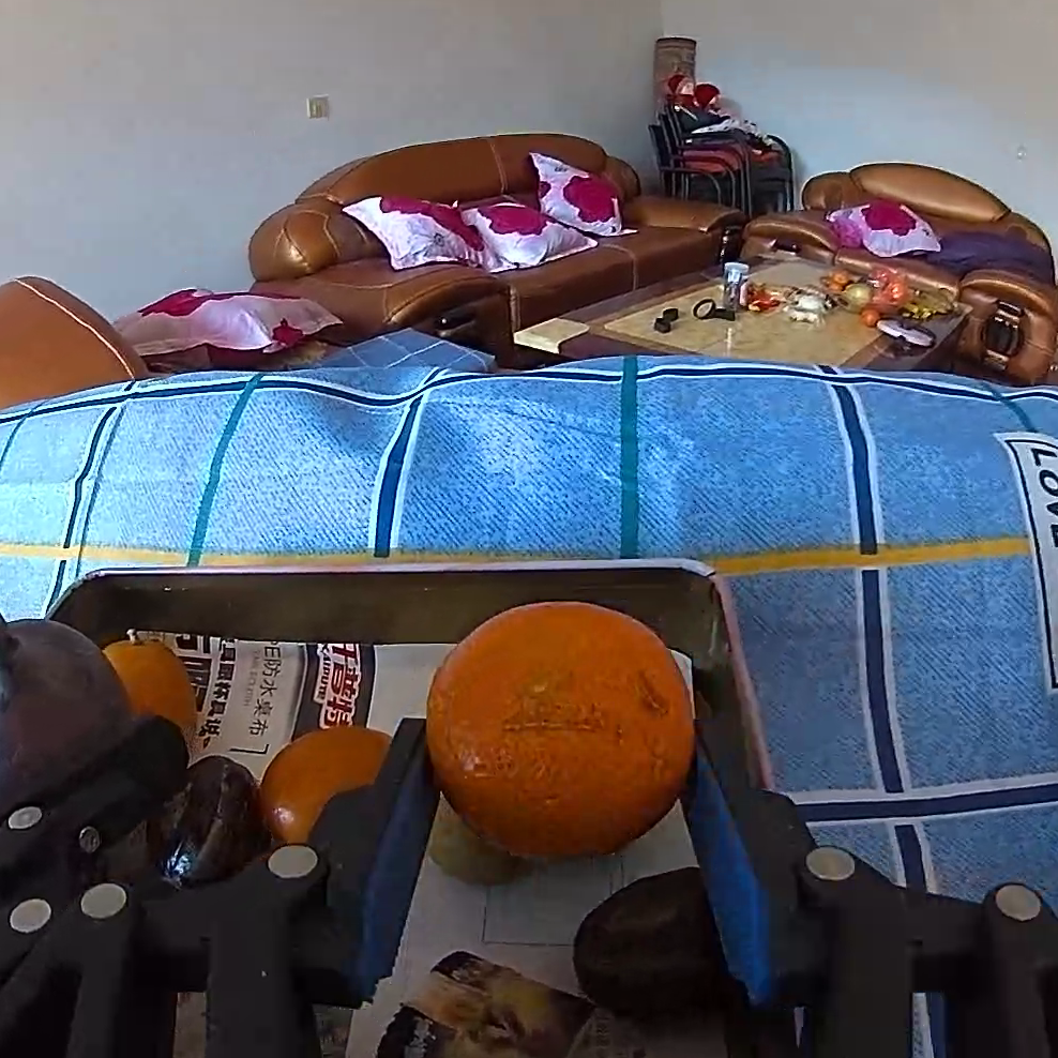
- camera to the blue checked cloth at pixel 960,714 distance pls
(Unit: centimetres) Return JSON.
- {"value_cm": 16.8}
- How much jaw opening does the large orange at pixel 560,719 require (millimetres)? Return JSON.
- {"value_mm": 43}
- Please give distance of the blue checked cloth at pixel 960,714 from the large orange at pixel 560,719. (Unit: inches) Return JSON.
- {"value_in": 5.6}
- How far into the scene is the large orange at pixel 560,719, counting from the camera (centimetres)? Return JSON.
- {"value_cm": 9.7}
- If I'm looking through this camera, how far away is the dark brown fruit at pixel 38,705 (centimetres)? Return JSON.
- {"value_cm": 9.8}
